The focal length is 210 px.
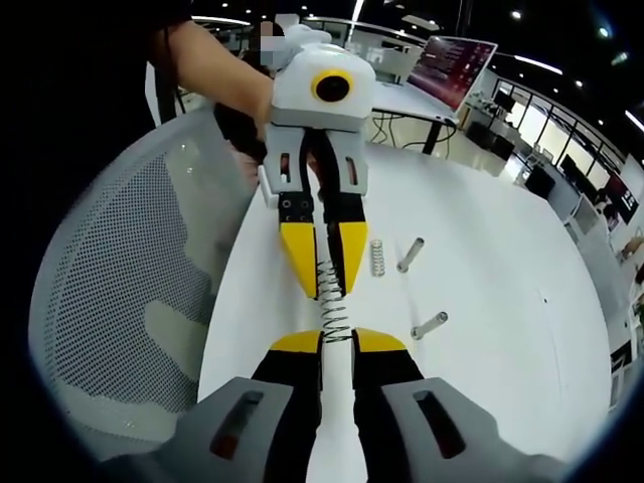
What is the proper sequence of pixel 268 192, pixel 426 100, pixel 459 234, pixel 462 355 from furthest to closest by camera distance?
pixel 426 100
pixel 459 234
pixel 462 355
pixel 268 192

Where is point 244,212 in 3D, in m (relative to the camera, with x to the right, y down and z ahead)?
(-0.140, -0.041, 0.321)

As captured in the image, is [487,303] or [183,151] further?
[487,303]

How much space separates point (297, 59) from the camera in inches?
3.87

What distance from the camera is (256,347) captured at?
18.5cm

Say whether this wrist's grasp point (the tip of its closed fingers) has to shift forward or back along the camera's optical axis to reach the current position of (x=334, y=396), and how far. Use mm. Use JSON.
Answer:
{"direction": "forward", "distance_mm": 37}

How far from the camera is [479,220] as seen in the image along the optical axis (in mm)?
385

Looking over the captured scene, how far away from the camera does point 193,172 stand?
0.727 feet

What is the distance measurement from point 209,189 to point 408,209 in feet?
1.07

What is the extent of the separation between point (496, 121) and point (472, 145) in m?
1.02

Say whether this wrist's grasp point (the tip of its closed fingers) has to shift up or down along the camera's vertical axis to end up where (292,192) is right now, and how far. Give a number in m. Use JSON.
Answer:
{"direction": "up", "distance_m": 0.092}

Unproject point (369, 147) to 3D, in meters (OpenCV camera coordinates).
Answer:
(0.104, -0.243, 0.527)

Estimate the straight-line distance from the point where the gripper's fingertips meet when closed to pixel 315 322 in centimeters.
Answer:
9.4

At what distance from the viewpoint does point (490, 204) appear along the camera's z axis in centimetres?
44.6

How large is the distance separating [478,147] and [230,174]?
15.654 feet

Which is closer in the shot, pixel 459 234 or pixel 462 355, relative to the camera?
pixel 462 355

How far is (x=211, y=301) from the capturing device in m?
0.23

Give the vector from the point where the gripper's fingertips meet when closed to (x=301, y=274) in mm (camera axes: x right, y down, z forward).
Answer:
(-22, -40, 0)

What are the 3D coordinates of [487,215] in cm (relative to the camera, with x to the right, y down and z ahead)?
(37.3, -5.4, 40.7)

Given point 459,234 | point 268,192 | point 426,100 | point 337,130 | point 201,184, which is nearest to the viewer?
point 268,192

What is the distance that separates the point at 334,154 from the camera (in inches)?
6.08

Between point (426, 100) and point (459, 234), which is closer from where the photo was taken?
point (459, 234)

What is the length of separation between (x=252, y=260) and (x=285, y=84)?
0.670 ft

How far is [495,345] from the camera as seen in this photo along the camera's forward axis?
7.98 inches

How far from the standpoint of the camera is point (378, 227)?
0.32m

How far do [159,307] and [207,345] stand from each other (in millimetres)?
66

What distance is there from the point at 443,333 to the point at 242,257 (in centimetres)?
27.0
